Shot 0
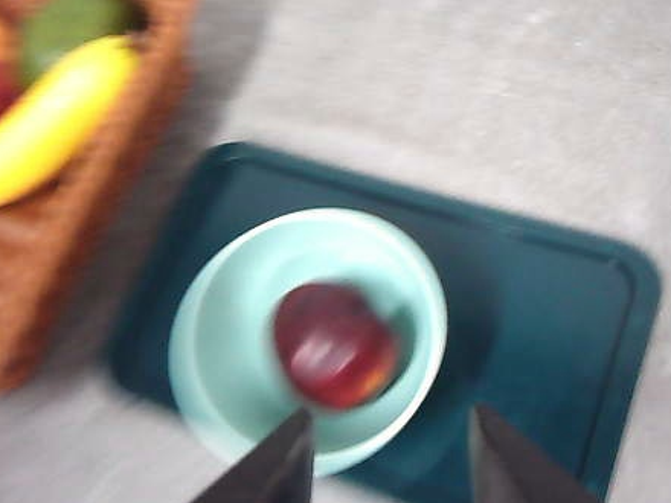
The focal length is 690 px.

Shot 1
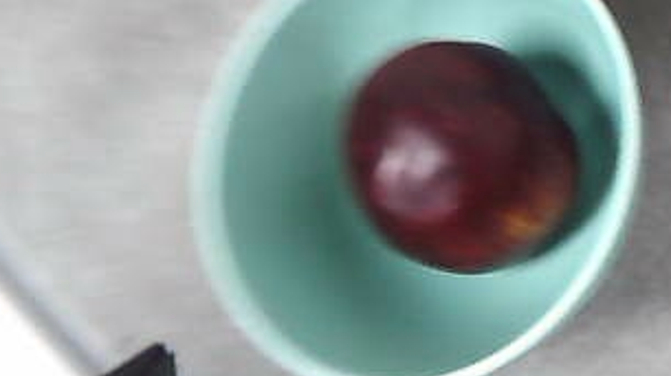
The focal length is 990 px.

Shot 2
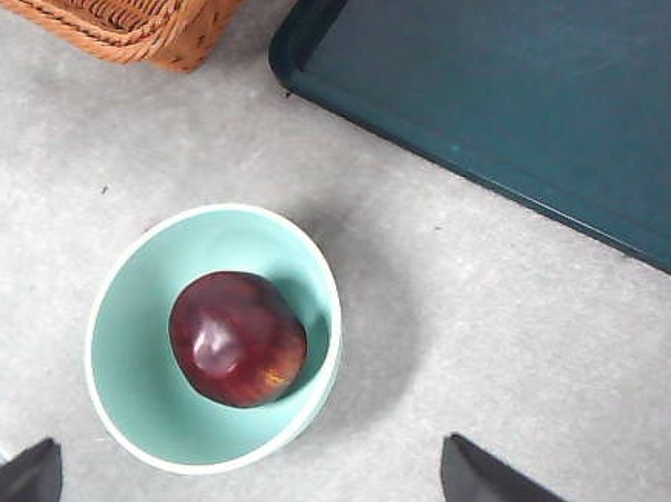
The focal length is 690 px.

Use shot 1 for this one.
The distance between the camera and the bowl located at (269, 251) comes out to 26.9 cm.
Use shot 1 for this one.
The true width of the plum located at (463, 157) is 5.4 cm.
